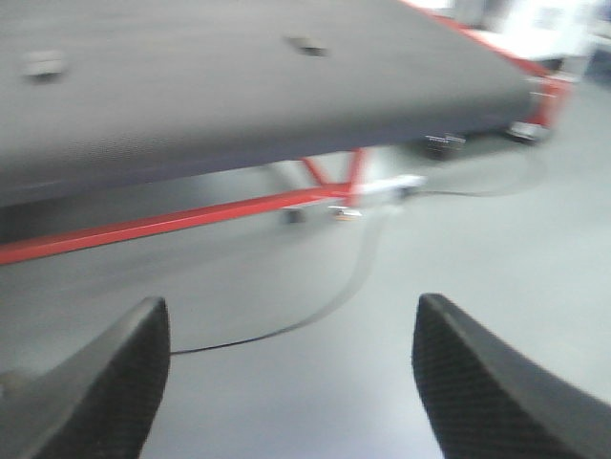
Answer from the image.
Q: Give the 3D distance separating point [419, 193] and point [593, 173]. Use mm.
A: Approx. 1125 mm.
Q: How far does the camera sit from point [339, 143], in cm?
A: Approx. 71.2 cm.
